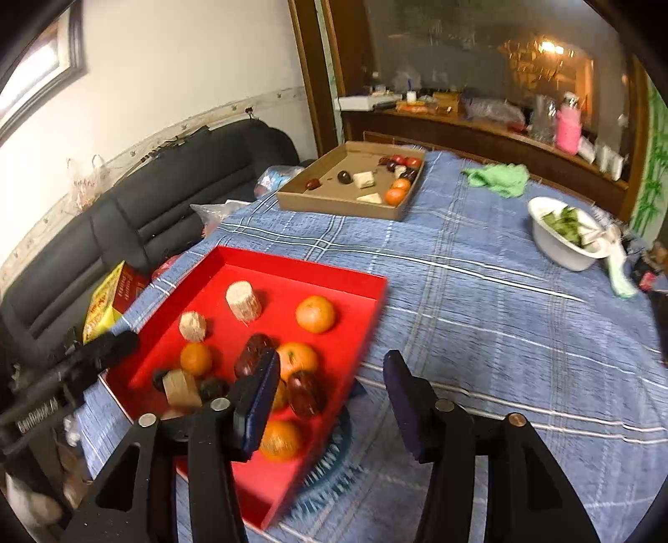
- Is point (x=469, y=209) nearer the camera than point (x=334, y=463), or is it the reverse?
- point (x=334, y=463)
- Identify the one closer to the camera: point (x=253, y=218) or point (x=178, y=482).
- point (x=178, y=482)
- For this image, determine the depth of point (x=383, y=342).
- 230 millimetres
